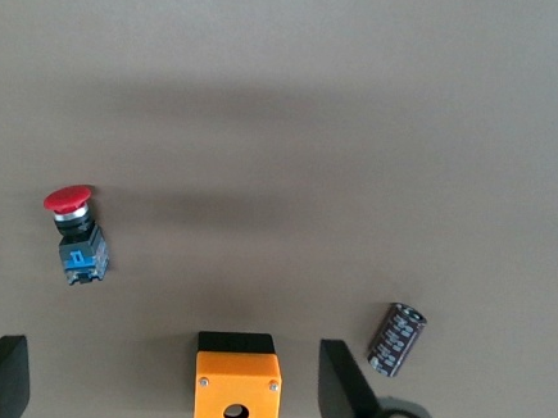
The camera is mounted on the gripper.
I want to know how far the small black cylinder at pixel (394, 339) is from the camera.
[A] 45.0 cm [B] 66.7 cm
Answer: A
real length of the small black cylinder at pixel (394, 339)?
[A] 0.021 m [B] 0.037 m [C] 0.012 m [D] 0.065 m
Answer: D
